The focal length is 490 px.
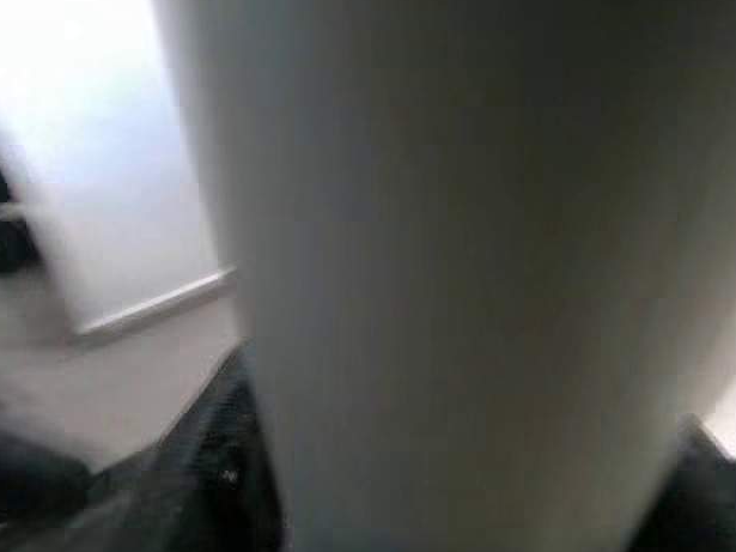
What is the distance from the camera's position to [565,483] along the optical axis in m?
0.059

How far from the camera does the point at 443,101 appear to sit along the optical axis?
0.133 feet

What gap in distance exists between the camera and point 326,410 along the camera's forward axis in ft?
0.199

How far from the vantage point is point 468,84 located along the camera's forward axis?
0.039m

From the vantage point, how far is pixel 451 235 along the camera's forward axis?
4.5 centimetres

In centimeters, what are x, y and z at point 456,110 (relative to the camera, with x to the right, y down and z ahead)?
(0.8, -1.4, 4.1)

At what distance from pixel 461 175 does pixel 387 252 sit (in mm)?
11

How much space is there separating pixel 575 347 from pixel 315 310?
0.028m

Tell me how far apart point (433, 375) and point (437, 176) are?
0.022 meters

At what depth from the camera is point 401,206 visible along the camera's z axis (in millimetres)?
45

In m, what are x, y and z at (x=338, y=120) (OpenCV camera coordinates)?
(-0.003, -0.014, 0.044)

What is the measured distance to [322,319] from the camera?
55mm

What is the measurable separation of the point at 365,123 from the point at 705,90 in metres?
0.030

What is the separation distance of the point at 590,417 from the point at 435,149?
0.036 metres

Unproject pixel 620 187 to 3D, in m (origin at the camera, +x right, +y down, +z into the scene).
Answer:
(0.023, -0.008, 0.043)

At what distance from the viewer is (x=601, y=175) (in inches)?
1.64

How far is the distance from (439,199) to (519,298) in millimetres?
13

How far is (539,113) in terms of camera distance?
1.56 inches
